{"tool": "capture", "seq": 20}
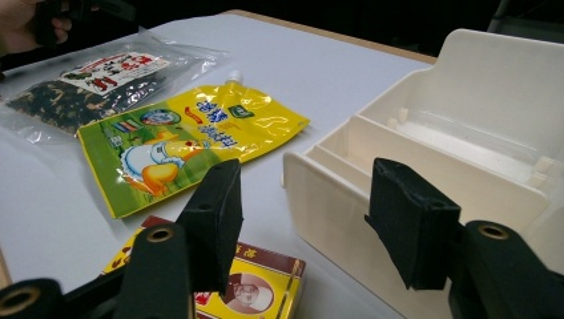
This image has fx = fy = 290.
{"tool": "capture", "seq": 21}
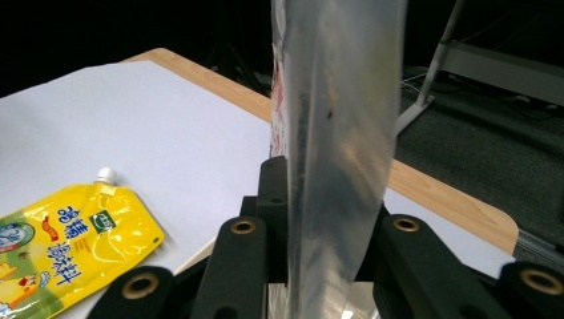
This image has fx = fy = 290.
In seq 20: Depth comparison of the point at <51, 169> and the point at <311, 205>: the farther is the point at <51, 169>.
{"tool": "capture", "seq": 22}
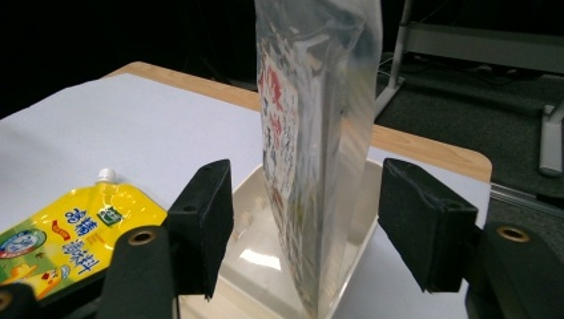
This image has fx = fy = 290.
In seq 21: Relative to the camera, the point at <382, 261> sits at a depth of 7.3cm.
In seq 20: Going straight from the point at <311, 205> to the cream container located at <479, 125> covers 22.1cm.
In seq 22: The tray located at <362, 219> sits 29.8cm from the camera.
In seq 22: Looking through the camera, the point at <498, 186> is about 115.6cm away.
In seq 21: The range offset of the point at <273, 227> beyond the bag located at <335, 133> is 2.3cm.
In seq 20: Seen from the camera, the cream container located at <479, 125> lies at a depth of 28.5cm.
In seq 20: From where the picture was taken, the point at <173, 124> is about 30.9cm away.
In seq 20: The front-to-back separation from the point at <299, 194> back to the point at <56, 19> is 26.5cm.
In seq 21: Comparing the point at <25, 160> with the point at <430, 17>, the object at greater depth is the point at <430, 17>.
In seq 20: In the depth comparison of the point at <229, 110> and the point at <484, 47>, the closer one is the point at <484, 47>.
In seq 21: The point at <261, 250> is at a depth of 6.3cm.
